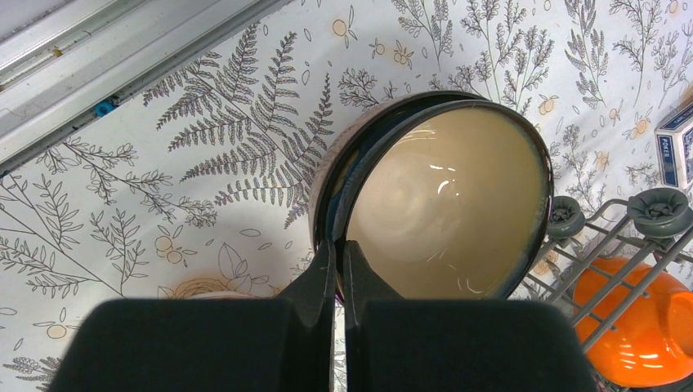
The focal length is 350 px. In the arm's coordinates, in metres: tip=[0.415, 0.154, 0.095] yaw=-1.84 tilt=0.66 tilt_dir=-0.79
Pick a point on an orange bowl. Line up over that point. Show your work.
Orange bowl: pixel (641, 354)
Spot straight below the gripper: (298, 192)
Gap right in the image ≈ 0.261 m
Gap up in the image ≈ -0.144 m
Image right, in the arm's axes = (cos(yaw), sin(yaw)) = (cos(-1.84), sin(-1.84)) = (-0.266, -0.964)
Image up, in the arm's axes = (-sin(yaw), cos(yaw)) = (0.964, -0.266)
Move = gap right × image right + gap up × image up = 0.261 × (-0.266, -0.964) + (-0.144) × (0.964, -0.266) = (-0.208, -0.213) m
New position = tip + move = (0.415, 0.154) + (-0.208, -0.213) = (0.207, -0.059) m
Distance to move = √((-0.208)² + (-0.213)²) = 0.298 m
Already lined up (within 0.02 m)? 0.298 ≥ 0.02, so no
